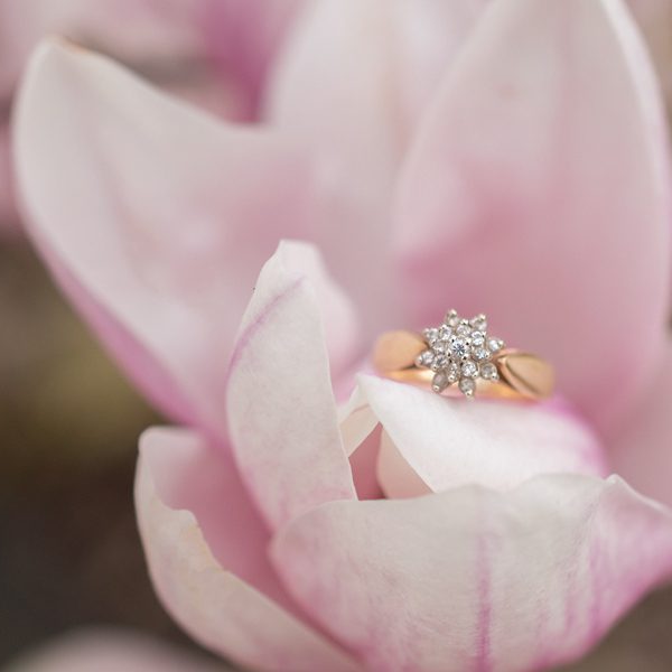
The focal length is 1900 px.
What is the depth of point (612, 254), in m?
0.23
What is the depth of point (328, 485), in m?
0.20
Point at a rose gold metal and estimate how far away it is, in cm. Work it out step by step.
Location: (506, 361)
Edges: (372, 354), (553, 383)
Span in pixels = sqrt((553 - 372)^2 + (383 - 354)^2) = 183 px
True span ≈ 2.1 cm
Distance from the camera = focal length * true span / span in pixels = 1900 * 2.1 / 183 = 21.8 cm
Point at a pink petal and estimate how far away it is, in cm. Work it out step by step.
Location: (149, 221)
Edges: (65, 46), (220, 432)
Span in pixels = sqrt((220 - 65)^2 + (432 - 46)^2) = 416 px
True span ≈ 5.1 cm
Distance from the camera = focal length * true span / span in pixels = 1900 * 5.1 / 416 = 23.3 cm
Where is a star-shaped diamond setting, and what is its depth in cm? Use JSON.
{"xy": [460, 353], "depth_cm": 21.0}
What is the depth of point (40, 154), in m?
0.23
